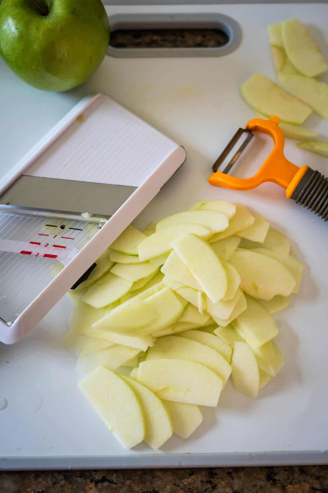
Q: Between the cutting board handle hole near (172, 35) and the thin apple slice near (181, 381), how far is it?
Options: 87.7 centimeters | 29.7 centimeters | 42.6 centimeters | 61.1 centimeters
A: 29.7 centimeters
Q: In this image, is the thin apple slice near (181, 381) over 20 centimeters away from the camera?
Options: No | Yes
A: Yes
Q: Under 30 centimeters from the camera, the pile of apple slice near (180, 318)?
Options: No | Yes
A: No
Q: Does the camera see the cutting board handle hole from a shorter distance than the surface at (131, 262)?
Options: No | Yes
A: No
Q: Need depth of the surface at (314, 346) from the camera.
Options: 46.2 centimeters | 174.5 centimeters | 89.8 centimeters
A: 46.2 centimeters
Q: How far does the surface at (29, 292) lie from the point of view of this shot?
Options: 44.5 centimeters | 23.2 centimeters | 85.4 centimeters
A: 44.5 centimeters
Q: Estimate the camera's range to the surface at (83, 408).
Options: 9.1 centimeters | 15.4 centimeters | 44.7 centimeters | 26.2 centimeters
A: 44.7 centimeters
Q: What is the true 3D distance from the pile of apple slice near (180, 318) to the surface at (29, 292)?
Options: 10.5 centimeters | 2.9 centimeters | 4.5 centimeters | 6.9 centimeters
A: 10.5 centimeters
